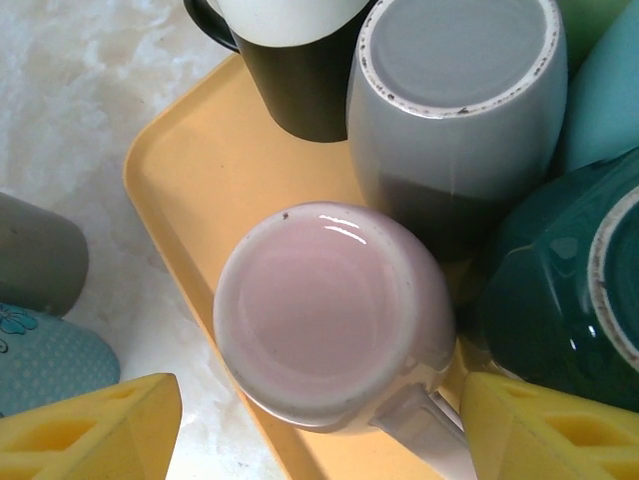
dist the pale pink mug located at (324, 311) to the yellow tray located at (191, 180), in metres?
0.176 metres
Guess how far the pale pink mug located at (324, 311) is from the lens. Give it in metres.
0.095 metres
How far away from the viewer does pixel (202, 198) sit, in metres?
0.236 metres
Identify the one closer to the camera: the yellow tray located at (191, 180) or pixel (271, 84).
pixel (271, 84)
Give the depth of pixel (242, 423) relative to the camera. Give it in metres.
0.199 metres
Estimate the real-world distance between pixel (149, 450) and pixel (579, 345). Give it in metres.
0.088 metres
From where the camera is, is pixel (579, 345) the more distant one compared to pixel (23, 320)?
no
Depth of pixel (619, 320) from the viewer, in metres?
0.071 metres
